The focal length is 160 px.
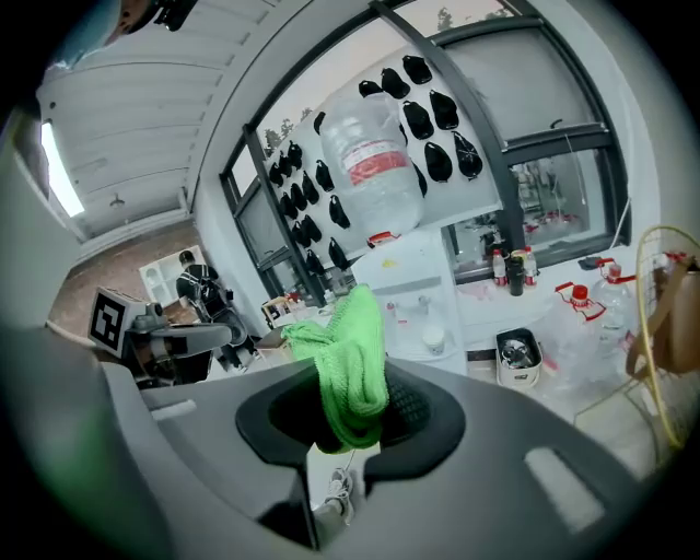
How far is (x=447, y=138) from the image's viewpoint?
2.265 ft

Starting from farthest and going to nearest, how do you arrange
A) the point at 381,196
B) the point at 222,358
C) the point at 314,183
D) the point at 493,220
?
the point at 222,358 → the point at 314,183 → the point at 493,220 → the point at 381,196

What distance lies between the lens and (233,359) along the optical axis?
1689 millimetres

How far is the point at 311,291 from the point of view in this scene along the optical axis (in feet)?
5.42

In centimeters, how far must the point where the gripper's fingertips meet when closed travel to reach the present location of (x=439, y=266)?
40.1

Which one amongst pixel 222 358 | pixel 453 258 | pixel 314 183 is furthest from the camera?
pixel 222 358

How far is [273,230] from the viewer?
1.64 m

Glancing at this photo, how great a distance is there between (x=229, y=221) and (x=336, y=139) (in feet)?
7.32

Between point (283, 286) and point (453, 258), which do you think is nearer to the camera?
point (453, 258)

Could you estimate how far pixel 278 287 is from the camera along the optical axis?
222.0cm

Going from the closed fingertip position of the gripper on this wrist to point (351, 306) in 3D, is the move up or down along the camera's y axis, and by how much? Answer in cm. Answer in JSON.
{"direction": "up", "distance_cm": 3.3}

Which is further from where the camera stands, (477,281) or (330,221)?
(330,221)

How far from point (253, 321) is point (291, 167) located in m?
2.17

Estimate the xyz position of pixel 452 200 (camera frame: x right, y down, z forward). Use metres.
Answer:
(0.603, -0.461, 0.846)

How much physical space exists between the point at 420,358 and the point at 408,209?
1.657 feet

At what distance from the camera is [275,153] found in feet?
4.25

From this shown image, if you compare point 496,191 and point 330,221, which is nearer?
point 496,191

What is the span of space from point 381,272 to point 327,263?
1082 millimetres

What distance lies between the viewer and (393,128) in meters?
0.40

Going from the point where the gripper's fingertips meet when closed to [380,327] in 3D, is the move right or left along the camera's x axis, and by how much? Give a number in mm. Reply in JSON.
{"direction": "right", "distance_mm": 25}

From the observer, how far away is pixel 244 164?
159.9 centimetres

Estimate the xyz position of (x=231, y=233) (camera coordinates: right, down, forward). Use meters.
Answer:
(-1.635, -0.600, 1.918)

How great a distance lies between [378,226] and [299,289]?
1.64m

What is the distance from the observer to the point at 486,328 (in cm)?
70.7

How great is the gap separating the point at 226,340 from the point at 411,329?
22.20 inches

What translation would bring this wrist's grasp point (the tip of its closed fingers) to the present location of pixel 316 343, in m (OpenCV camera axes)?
(-0.019, -0.004, 0.010)

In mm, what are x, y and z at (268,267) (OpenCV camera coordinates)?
(-1078, -132, 2009)
